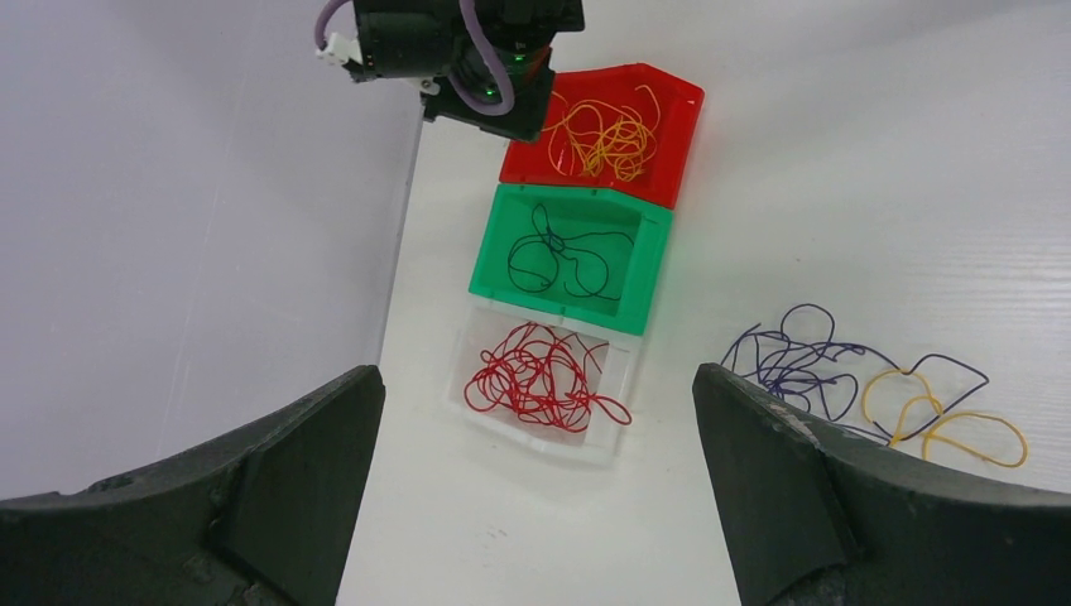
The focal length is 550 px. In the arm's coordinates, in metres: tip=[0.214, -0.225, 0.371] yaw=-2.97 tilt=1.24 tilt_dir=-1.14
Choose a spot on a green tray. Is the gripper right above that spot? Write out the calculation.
Green tray: at (604, 240)
Where the gripper would land: (818, 424)
Offset right in the picture ≈ -0.178 m
Offset up in the picture ≈ 0.193 m
Picture right, in the arm's axes = (cos(yaw), sin(yaw)) = (cos(-2.97), sin(-2.97)) = (-0.985, -0.171)
Picture up, in the arm's axes = (-sin(yaw), cos(yaw)) = (0.171, -0.985)
Move = offset right × picture right + offset up × picture up = -0.178 × (-0.985, -0.171) + 0.193 × (0.171, -0.985) = (0.208, -0.160) m
New position = tip + move = (0.214, -0.225) + (0.208, -0.160) = (0.422, -0.385) m
Distance to move = √(0.208² + (-0.160)²) = 0.262 m
Lined up (within 0.02 m)? 0.262 ≥ 0.02, so no
